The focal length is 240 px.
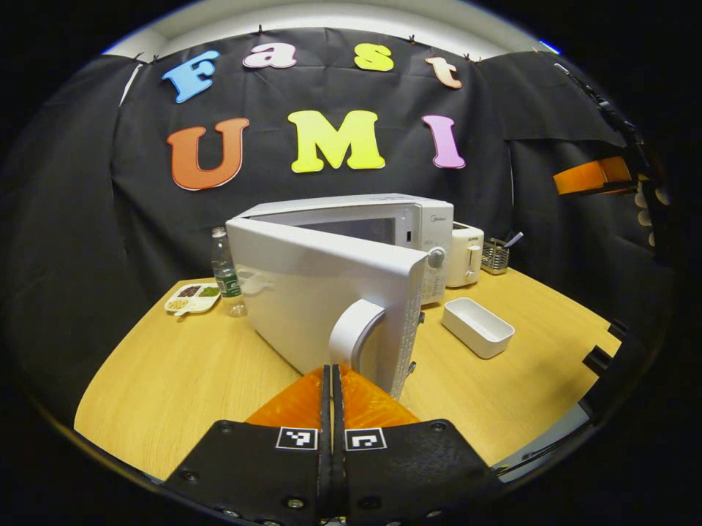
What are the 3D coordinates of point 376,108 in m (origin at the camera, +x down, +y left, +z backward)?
(-0.692, -0.110, -0.729)

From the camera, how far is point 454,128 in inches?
31.14

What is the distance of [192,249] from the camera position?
2.208ft

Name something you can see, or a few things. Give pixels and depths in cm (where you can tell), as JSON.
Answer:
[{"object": "door", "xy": [318, 292], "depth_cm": 19.1}, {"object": "divided snack plate", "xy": [192, 298], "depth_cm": 50.2}, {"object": "water bottle", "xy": [225, 272]}, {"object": "tray", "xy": [477, 328]}]

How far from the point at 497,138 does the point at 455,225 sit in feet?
2.30

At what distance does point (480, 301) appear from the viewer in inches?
19.37

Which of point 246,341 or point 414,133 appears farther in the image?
point 414,133

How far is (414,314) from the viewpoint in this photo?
6.02 inches

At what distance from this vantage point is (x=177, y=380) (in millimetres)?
251

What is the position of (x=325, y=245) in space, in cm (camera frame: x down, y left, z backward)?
(-1.5, 1.9, -17.4)

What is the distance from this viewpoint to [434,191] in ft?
2.85

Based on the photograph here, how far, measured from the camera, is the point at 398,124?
77.1 centimetres

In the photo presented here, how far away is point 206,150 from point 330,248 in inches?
30.25

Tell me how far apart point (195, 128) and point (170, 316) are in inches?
28.06

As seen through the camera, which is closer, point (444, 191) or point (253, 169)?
point (253, 169)

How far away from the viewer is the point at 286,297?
0.24 meters

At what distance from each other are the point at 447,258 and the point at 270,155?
658 millimetres
